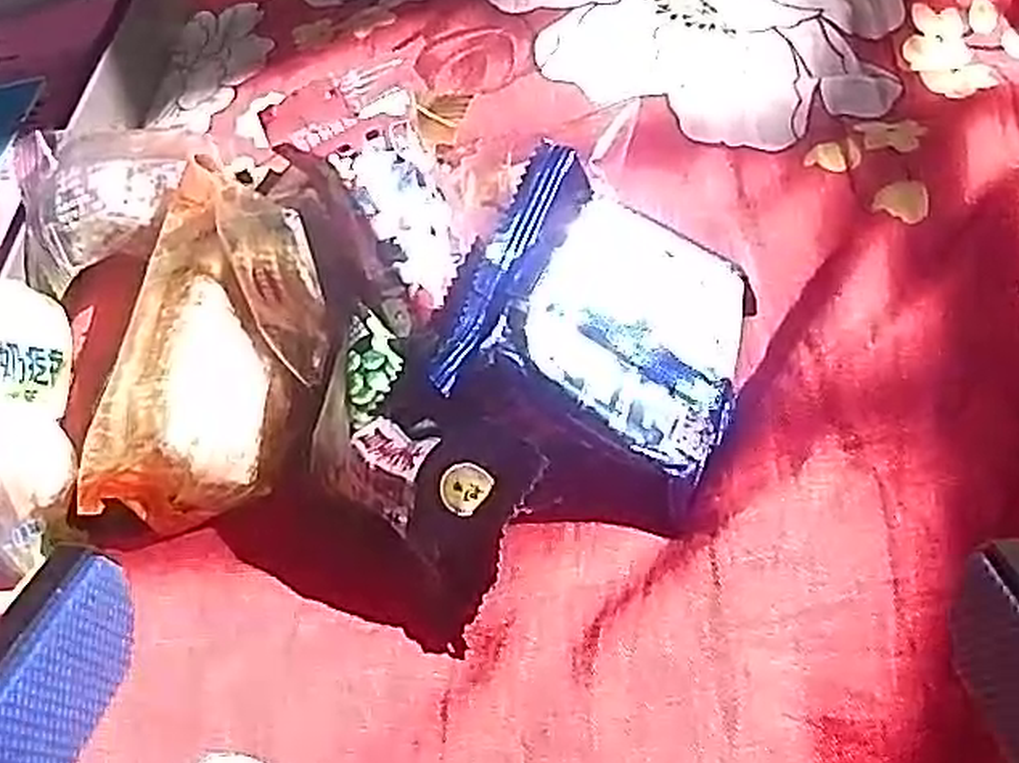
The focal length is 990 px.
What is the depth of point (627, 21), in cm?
31.6
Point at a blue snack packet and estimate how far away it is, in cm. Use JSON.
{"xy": [590, 326], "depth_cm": 20.6}
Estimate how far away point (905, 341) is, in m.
0.219
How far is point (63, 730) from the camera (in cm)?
8.9
